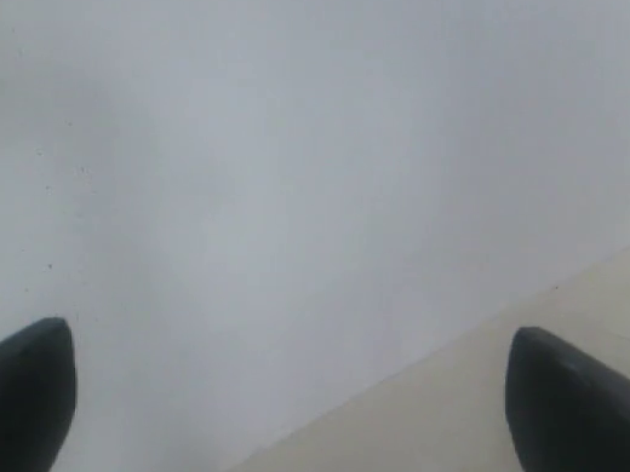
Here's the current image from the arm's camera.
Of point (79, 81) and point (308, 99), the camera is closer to point (79, 81).
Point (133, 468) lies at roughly 0.746 meters from the camera.
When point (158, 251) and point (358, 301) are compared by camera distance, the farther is point (358, 301).
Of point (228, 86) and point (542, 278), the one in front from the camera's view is point (228, 86).
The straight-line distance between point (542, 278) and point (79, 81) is 0.882 meters.
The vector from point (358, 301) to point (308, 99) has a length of 0.310 meters.
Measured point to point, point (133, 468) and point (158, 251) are 0.277 meters apart.
